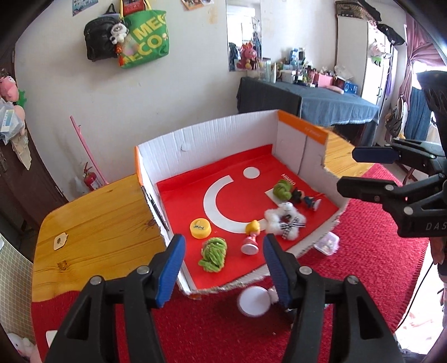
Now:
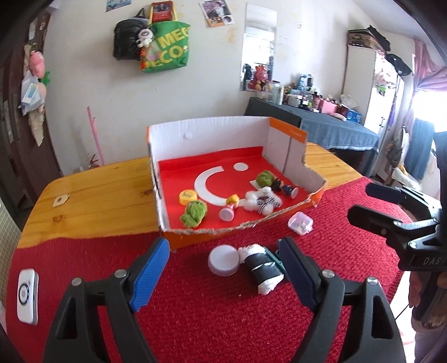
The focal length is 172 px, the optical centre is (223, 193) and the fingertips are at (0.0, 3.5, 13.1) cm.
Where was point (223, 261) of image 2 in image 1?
[255, 305]
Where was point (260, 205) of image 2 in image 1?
[284, 230]
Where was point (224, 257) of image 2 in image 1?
[254, 301]
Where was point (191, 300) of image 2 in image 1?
[228, 346]
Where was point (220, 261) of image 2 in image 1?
[251, 306]
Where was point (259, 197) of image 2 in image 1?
[281, 217]
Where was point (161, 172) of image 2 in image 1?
[161, 194]
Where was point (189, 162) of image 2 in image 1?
[192, 176]
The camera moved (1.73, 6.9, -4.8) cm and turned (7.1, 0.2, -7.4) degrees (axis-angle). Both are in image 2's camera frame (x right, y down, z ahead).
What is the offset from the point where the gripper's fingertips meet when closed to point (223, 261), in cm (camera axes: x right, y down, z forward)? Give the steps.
Match in image 1: (255, 305)
Lens distortion: too large to triangulate
Estimated depth ≈ 19.3 cm
Right of the camera ≈ 0.0 cm
Down from the camera ≈ 8.1 cm
Offset = (right, down, depth) − fingertips = (0.0, 8.1, 19.3) − (0.0, 3.5, 13.1) = (0.0, 4.6, 6.2) cm
Between the fingers? no
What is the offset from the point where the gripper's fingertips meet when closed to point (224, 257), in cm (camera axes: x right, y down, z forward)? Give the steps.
Match in image 1: (254, 301)
Lens distortion: too large to triangulate
Estimated depth ≈ 19.8 cm
Right of the camera ≈ 0.1 cm
Down from the camera ≈ 7.7 cm
Offset = (right, down, depth) − fingertips = (0.1, 7.7, 19.8) − (0.0, 3.5, 13.1) = (0.1, 4.2, 6.7) cm
Between the fingers? no
